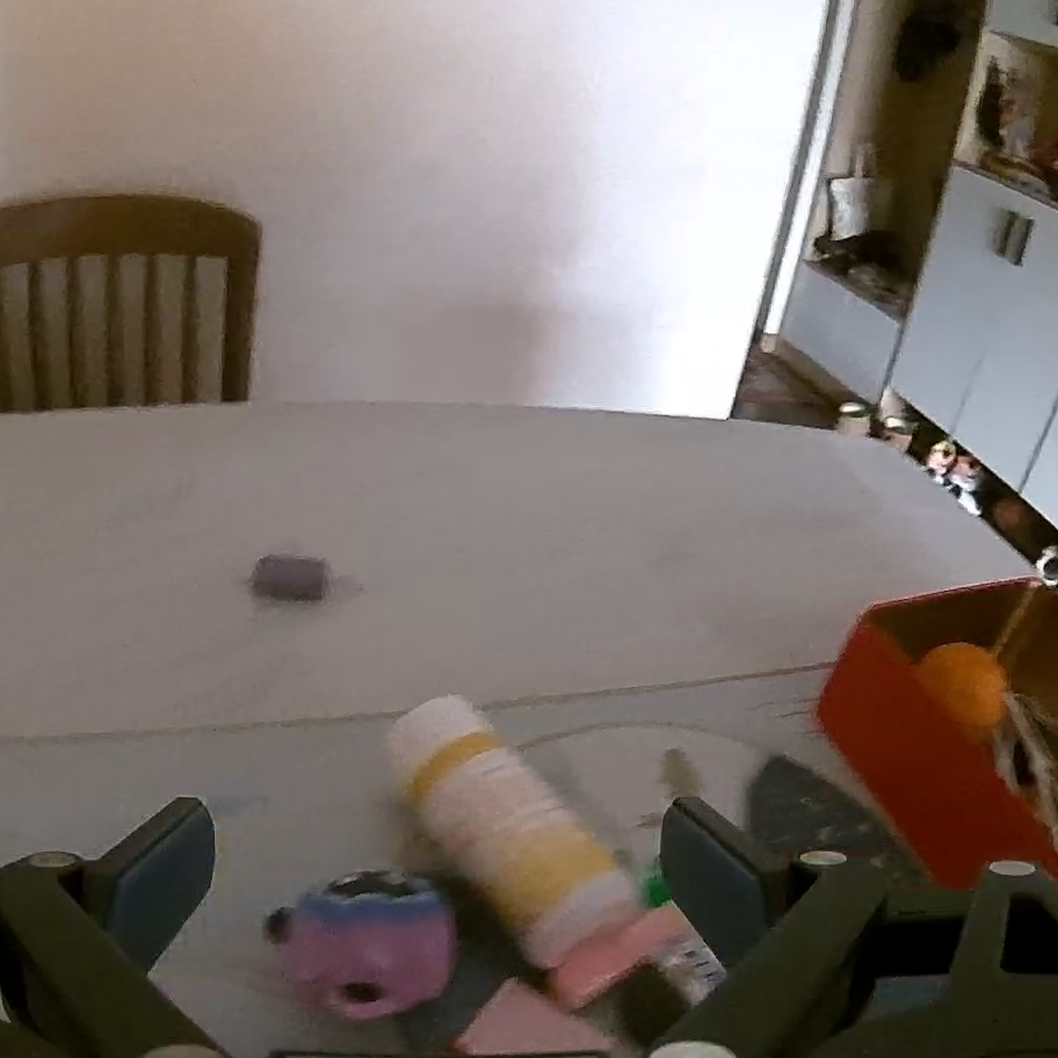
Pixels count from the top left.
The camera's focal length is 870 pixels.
Because of the purple toy, which side of the frame is the safe lane, left or right? right
To protect a centred gripper from the purple toy, on which side should a bumper pad go, left or right? left
